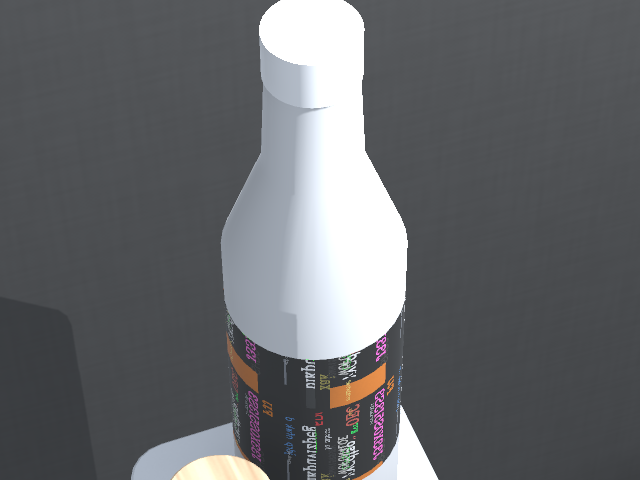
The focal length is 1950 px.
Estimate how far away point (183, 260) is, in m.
0.765
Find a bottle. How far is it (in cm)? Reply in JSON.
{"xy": [314, 265], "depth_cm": 59.9}
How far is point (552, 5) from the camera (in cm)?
72.8
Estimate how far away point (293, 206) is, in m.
0.590
